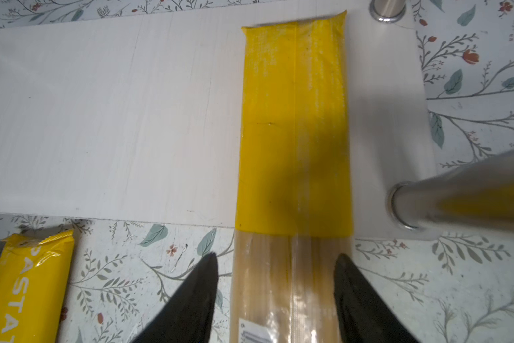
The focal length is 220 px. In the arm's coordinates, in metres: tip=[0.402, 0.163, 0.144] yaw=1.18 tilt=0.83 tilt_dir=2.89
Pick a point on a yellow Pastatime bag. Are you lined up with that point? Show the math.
Yellow Pastatime bag: pixel (21, 312)
Going straight down, the gripper lands at: (288, 257)
Error right in the image ~ -0.259 m
Error up in the image ~ -0.057 m
Image right, in the arm's axes = (cos(yaw), sin(yaw)) = (cos(1.18), sin(1.18)) = (0.381, 0.925)
Image up, in the arm's axes = (-sin(yaw), cos(yaw)) = (-0.925, 0.381)
Move = error right * image right + error up * image up = -0.259 * (0.381, 0.925) + (-0.057) * (-0.925, 0.381) = (-0.046, -0.261) m
Goal = tip + move = (0.402, 0.163) + (-0.046, -0.261) = (0.356, -0.098) m
Distance to move = sqrt((-0.046)**2 + (-0.261)**2) = 0.265 m
Lined up (within 0.02 m)? 0.265 >= 0.02, so no
